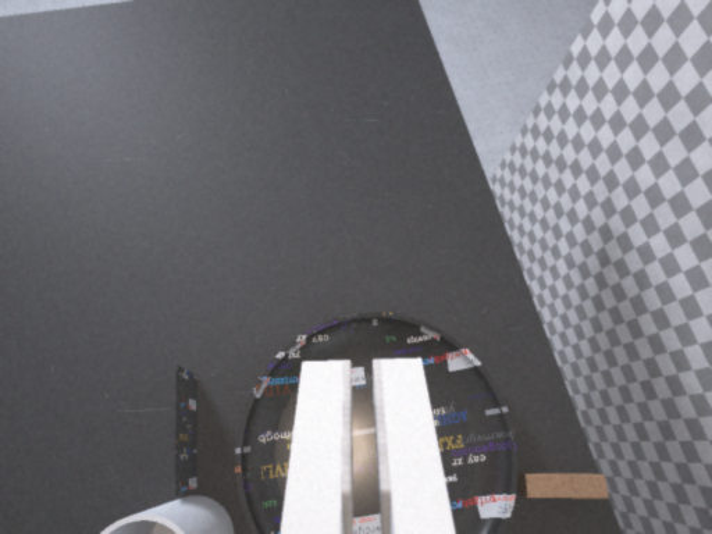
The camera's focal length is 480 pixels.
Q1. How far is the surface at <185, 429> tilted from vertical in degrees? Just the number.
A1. 0

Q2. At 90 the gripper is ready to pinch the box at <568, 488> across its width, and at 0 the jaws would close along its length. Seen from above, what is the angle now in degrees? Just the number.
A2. 2

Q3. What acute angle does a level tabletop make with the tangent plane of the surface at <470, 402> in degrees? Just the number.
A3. 20

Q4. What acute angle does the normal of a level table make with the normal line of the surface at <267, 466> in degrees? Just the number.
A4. 19

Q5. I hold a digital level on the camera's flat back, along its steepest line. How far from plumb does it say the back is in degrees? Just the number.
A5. 69

